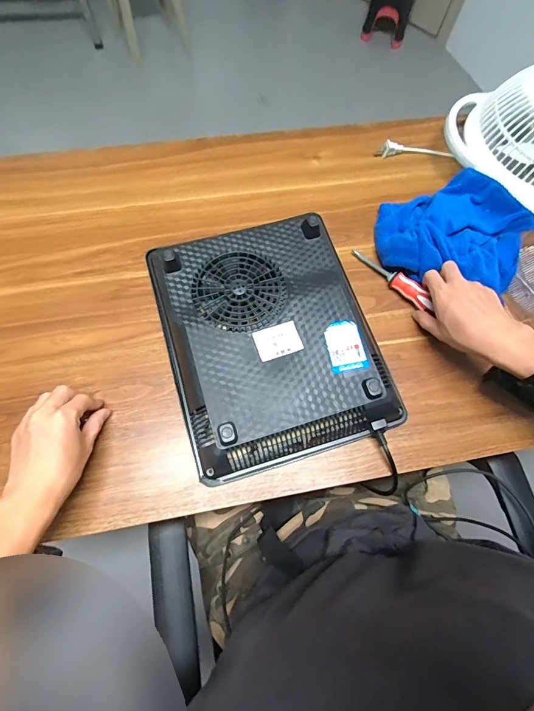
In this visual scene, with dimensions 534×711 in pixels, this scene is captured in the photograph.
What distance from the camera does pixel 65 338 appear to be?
1.704ft

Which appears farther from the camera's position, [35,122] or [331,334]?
[35,122]

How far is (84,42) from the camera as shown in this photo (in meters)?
1.860

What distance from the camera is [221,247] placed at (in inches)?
20.75

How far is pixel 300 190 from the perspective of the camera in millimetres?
625

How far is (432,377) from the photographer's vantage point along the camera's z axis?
0.518 m

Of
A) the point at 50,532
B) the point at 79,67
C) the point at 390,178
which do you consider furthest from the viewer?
the point at 79,67

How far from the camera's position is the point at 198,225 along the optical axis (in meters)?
0.589

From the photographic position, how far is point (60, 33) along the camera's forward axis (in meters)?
1.830

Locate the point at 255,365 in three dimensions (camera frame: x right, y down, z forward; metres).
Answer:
(-0.014, 0.012, 0.459)

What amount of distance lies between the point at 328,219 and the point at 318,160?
0.429 feet

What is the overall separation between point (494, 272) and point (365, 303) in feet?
0.597

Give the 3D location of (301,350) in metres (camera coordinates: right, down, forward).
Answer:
(0.043, -0.007, 0.464)

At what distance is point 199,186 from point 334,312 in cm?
33.2

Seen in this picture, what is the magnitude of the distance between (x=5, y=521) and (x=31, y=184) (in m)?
0.518

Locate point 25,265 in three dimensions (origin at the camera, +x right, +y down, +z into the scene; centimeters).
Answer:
(-35.7, -13.3, 55.4)

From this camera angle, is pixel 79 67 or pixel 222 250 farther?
pixel 79 67

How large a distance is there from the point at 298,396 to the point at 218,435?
10.4 centimetres

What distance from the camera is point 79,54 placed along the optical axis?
188.9cm

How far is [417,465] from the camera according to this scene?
0.477 metres

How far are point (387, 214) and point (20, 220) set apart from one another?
22.63 inches

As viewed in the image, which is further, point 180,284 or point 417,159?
point 417,159

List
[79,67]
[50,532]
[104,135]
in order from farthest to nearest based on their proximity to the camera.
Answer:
1. [104,135]
2. [79,67]
3. [50,532]
